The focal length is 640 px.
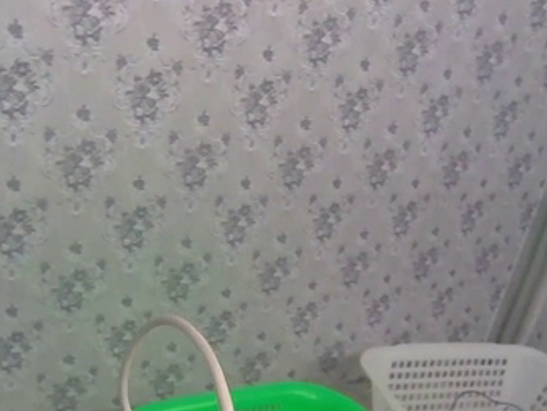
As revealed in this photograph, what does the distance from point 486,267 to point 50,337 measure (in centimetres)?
60.6

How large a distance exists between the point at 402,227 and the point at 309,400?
26.9 centimetres

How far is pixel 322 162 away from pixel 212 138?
0.138 m

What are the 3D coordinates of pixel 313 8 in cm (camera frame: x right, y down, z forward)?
(3.6, -18.5, 63.2)

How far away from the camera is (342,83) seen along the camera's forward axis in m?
0.680

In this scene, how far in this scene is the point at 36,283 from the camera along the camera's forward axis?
59.1 cm

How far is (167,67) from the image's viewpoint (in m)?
0.580

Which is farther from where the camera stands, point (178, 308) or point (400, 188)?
point (400, 188)

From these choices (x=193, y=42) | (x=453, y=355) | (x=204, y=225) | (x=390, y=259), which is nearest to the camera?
(x=193, y=42)

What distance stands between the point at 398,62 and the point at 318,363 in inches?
15.08

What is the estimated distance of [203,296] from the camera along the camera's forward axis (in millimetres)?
693

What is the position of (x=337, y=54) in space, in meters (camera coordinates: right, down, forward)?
(0.063, -0.150, 0.664)

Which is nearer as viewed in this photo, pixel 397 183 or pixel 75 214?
pixel 75 214

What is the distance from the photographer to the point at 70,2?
0.521 m

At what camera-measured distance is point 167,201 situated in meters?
0.628

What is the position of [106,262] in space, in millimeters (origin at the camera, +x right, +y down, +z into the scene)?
(-167, 57, 620)

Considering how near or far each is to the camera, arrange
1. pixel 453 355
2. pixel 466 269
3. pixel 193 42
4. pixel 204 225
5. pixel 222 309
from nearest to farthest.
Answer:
pixel 193 42 → pixel 204 225 → pixel 222 309 → pixel 453 355 → pixel 466 269

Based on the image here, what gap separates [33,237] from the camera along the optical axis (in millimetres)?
573

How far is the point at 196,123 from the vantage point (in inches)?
24.20

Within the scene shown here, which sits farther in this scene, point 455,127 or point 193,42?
point 455,127

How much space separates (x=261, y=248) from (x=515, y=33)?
15.06 inches

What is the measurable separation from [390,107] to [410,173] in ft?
0.306

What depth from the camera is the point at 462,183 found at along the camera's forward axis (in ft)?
2.711
